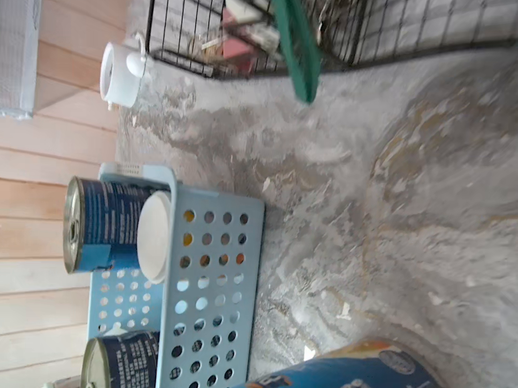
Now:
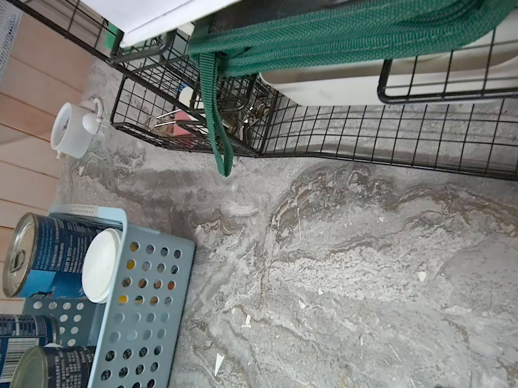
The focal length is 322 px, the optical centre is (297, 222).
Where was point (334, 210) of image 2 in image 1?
[496, 144]
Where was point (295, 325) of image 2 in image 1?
[425, 328]
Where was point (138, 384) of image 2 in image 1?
[214, 377]
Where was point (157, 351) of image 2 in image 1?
[231, 338]
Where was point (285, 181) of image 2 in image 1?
[394, 104]
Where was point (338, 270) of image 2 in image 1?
[508, 249]
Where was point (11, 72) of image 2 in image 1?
[52, 17]
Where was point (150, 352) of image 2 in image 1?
[224, 339]
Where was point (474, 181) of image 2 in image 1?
out of view
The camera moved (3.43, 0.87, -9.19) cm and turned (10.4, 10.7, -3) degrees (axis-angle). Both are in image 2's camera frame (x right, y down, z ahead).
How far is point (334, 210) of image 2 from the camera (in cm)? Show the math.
In image 1: (496, 144)
Lens distortion: small
With the camera's turn undone = (496, 144) rotated by (-10.4, -10.7, 3) degrees = (419, 216)
Parallax in x = 419 − 334 = 85 px
Pixels from centre = 419 − 297 = 122 px
Depth = (focal length × move right − pixels from centre × move ahead) ÷ parallax = (322 × 3.43 − 122 × (-9.19)) ÷ 85 = (1104.46 − (-1121.18)) ÷ 85 = 2225.64 ÷ 85 = 26.2 cm
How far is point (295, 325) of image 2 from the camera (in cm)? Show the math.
In image 1: (425, 328)
Lens distortion: small, but non-square pixels can throw off triangulation
Estimated depth ≈ 26.1 cm
